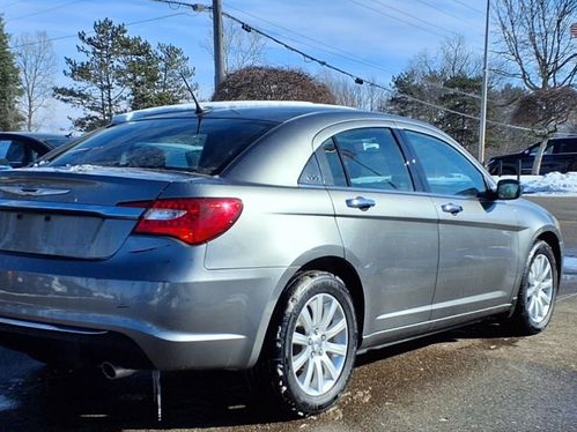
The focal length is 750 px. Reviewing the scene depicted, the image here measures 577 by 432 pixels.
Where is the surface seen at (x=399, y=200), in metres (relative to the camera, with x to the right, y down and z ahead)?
(0.66, -0.09, 4.45)

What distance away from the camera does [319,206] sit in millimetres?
3862

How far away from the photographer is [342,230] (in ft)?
13.0

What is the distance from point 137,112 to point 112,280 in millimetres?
2036

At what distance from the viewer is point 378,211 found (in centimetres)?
424

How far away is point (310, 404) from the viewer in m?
3.81

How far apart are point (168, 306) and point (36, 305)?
26.3 inches

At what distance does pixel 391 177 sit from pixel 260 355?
1527mm

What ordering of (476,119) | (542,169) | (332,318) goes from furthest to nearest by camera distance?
1. (476,119)
2. (542,169)
3. (332,318)

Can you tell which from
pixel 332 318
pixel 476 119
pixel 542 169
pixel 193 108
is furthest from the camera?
pixel 476 119

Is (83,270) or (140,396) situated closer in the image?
(83,270)

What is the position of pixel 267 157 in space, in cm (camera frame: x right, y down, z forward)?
(-11, -30, 382)

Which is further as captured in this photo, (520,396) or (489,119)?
(489,119)

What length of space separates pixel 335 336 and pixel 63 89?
5217 centimetres

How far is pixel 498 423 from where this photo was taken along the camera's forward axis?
3.85m

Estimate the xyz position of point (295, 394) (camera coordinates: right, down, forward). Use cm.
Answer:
(3, 90, 373)

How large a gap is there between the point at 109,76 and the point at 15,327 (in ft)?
163

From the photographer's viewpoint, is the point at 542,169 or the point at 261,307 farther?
the point at 542,169

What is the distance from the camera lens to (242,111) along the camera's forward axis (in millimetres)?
4441

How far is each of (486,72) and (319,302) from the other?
112 ft

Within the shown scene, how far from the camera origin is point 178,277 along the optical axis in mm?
3257

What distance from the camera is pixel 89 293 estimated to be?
3303 mm

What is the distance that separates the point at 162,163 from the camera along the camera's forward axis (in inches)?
154
